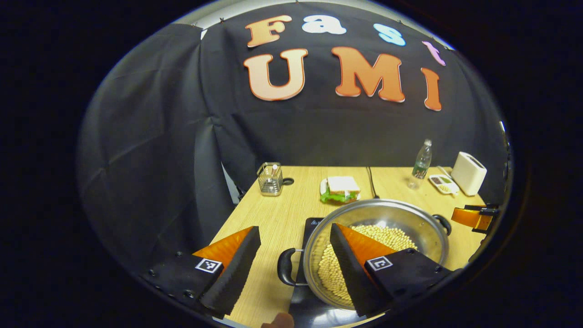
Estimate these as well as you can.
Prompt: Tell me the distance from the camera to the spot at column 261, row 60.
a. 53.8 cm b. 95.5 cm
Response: a. 53.8 cm

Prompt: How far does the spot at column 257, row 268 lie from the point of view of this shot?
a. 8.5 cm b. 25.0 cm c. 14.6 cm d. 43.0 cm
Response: b. 25.0 cm

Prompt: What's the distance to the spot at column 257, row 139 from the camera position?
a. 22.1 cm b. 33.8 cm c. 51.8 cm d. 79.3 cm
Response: d. 79.3 cm

